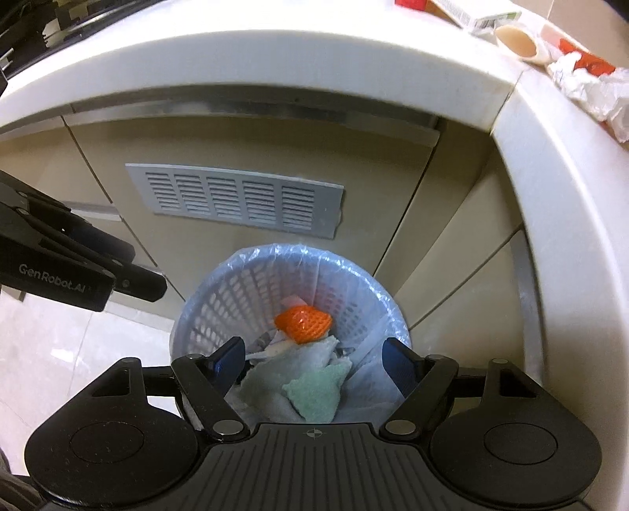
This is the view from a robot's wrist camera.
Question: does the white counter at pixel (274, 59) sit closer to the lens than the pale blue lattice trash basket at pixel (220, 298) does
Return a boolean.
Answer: true

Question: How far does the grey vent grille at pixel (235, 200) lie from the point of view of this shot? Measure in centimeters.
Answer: Close to 28.2 cm.

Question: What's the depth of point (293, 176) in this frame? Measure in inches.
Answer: Point (293, 176) sits about 9.6 in away.

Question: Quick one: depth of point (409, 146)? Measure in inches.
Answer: 7.6 in from the camera.

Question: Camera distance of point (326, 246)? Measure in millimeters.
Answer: 328 mm or so.

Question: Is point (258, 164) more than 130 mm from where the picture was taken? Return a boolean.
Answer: true

